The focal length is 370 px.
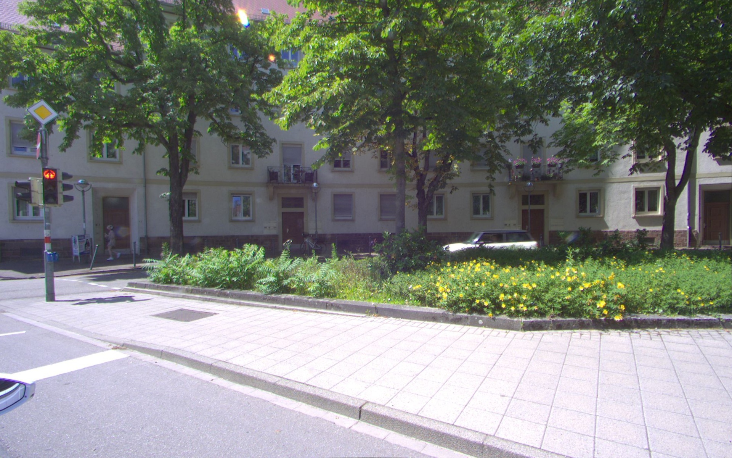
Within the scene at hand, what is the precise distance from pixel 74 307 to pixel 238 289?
340 centimetres

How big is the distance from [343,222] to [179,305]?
54.3 ft

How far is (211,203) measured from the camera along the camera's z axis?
21921 mm

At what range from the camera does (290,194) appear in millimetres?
23286

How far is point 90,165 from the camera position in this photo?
19347 mm

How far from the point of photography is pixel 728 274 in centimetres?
542

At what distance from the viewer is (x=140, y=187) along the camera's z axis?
67.0 feet

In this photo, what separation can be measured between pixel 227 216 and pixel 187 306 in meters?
15.5

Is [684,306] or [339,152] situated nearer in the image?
[684,306]

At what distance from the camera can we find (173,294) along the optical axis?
880cm

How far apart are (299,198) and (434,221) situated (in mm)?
8788

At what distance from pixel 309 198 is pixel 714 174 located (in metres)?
23.0

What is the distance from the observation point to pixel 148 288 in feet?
31.7

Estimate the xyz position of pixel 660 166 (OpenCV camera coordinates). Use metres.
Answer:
(14.95, -3.36, 19.02)

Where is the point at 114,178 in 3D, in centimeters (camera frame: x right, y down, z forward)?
(-1335, -293, 1983)

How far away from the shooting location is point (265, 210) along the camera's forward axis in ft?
75.2

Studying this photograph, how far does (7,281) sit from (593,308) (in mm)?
15950

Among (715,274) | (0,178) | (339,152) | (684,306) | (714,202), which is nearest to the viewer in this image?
(684,306)

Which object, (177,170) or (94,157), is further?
(94,157)

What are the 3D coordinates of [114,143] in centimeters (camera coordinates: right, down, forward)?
(-1360, -480, 2023)

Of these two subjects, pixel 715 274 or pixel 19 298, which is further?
pixel 19 298

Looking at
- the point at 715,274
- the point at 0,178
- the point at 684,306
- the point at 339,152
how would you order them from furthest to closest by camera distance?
the point at 0,178 > the point at 339,152 > the point at 715,274 > the point at 684,306

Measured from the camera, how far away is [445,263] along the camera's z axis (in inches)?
259
